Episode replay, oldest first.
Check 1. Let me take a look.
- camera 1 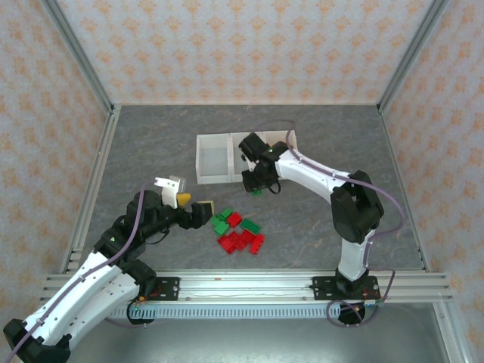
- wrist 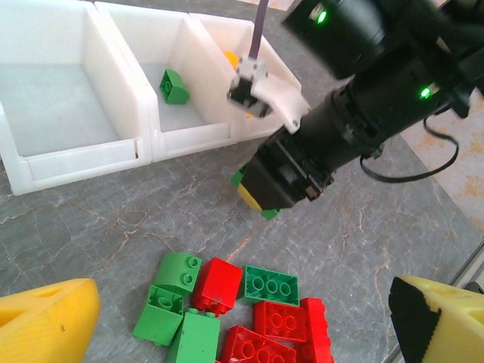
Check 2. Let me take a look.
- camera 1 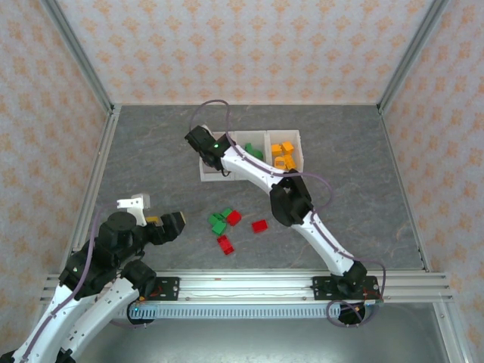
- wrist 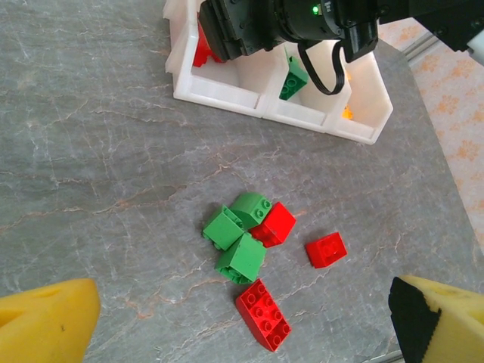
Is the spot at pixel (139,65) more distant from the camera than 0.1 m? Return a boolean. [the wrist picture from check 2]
True
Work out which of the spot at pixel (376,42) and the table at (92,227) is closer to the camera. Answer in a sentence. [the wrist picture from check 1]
Of the spot at pixel (376,42) and the table at (92,227), nearest the camera position is the spot at pixel (376,42).
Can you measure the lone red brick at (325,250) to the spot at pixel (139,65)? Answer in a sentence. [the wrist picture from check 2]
Measured in 3D, the distance from the lone red brick at (325,250) to the spot at pixel (139,65) is 0.318 m.
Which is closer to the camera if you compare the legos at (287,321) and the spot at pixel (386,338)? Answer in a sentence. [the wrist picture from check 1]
The nearer to the camera, of the legos at (287,321) and the spot at pixel (386,338), is the legos at (287,321).
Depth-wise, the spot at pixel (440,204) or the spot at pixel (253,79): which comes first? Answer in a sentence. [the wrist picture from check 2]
Between the spot at pixel (440,204) and the spot at pixel (253,79), the one closer to the camera is the spot at pixel (253,79).
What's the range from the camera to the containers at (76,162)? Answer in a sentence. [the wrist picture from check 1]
The containers at (76,162) lie at roughly 0.258 m from the camera.
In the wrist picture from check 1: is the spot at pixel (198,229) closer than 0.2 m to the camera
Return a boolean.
False
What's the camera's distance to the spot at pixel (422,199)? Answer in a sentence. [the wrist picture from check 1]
The camera's distance to the spot at pixel (422,199) comes out to 0.577 m.
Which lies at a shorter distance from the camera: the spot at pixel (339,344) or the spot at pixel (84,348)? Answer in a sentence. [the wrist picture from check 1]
Comparing the spot at pixel (339,344) with the spot at pixel (84,348), the nearer to the camera is the spot at pixel (84,348).
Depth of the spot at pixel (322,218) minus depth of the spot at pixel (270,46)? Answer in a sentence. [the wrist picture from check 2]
Measured from the camera, the spot at pixel (322,218) sits behind the spot at pixel (270,46) by 0.121 m.
